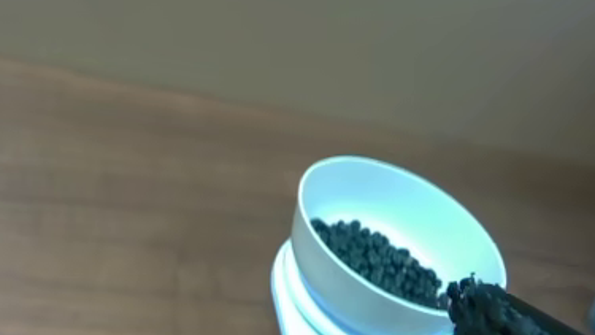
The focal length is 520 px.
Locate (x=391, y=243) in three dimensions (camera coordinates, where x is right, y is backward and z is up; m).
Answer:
(0.083, -0.493, -0.068)

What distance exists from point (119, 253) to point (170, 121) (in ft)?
0.724

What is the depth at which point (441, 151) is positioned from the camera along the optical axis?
2.571 ft

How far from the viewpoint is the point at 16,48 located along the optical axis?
0.581m

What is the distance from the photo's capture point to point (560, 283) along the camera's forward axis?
2.035ft

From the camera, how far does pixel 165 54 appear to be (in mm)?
634

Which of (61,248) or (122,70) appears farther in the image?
(122,70)

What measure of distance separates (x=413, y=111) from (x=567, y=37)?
232 mm

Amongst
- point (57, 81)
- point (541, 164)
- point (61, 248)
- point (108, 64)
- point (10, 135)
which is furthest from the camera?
point (541, 164)

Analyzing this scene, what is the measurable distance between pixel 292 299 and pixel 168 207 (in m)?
0.152

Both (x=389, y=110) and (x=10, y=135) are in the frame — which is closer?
(x=10, y=135)

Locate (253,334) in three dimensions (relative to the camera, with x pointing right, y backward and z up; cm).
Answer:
(-3.6, -41.2, -12.9)

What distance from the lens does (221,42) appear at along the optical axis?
2.106ft

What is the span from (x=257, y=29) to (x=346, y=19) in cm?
11.6

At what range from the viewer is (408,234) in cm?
49.3

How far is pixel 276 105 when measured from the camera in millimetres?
720

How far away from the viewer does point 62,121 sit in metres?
0.532

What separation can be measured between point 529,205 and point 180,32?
519 mm

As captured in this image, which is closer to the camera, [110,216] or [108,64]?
[110,216]

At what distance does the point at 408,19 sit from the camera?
2.251 feet

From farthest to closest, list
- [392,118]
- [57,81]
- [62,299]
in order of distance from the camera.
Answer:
[392,118], [57,81], [62,299]

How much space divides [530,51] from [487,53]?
0.065 m

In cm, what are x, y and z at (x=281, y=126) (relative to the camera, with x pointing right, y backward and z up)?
(-2.3, -68.4, 5.5)
